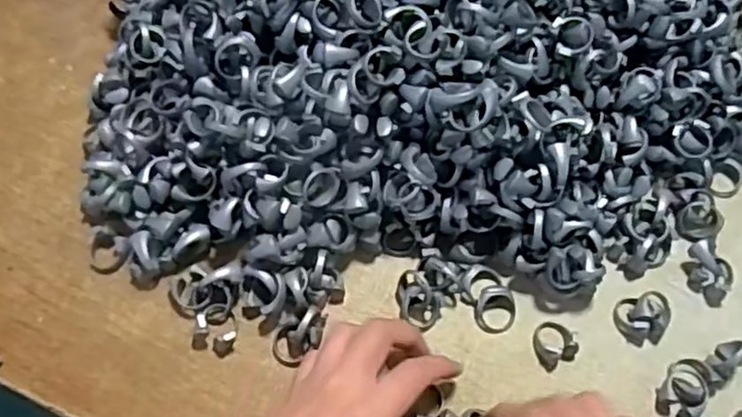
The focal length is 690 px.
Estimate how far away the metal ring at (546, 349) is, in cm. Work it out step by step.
Endpoints: (546, 321), (567, 361)
Physical size ≈ 2.5 cm
Size in pixels = √((567 − 546)² + (361 − 321)²) = 45 px
Distance from the camera = focal length × physical size / size in pixels = 690 × 2.5 / 45 = 38.3 cm
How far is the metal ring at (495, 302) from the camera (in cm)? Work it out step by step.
Endpoints: (494, 285), (494, 333)
Physical size ≈ 2.7 cm
Size in pixels = 333 − 285 = 48 px
Distance from the camera = focal length × physical size / size in pixels = 690 × 2.7 / 48 = 38.8 cm
